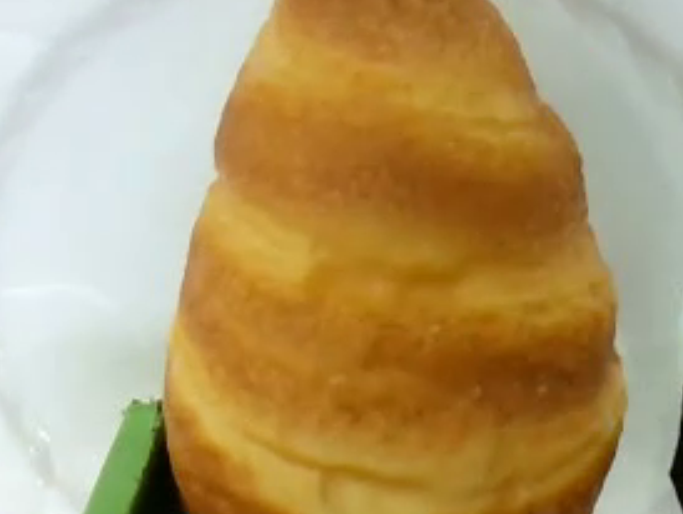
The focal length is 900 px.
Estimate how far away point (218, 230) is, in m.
0.110
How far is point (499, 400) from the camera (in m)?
0.109
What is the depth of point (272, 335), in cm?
10.7
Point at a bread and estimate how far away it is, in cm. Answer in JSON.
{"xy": [390, 300], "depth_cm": 10.7}
